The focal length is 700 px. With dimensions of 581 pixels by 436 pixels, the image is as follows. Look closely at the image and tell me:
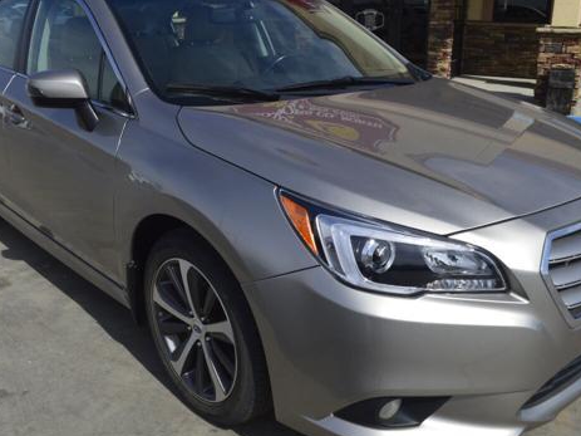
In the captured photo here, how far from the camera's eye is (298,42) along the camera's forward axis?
356cm

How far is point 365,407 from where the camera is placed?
218cm

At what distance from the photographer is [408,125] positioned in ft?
9.15

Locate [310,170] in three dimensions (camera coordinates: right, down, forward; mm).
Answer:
(66, -157, 2304)

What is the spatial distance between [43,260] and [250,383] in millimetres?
2434

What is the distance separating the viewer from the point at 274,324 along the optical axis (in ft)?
7.26

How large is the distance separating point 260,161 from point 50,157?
145 cm

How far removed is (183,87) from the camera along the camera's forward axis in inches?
117

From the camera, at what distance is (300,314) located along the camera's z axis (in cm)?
213

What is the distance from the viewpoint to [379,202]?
216 cm

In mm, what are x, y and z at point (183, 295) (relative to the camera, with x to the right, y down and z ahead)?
(-415, 303, 2719)

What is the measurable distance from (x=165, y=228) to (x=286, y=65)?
3.50 ft

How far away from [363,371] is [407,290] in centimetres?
27

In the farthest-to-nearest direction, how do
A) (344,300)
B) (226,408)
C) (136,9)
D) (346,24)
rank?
(346,24) → (136,9) → (226,408) → (344,300)

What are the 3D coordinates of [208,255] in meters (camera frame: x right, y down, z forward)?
(-0.29, 0.13, 2.50)

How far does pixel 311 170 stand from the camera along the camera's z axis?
90.6 inches

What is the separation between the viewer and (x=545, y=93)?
34.2 ft

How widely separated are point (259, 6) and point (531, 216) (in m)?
2.05

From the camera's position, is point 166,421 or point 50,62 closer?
point 166,421

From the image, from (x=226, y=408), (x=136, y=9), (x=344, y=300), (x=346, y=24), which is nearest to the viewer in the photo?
(x=344, y=300)

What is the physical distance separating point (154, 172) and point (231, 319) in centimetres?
66

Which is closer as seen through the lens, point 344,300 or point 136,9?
point 344,300

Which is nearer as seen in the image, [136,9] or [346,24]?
[136,9]
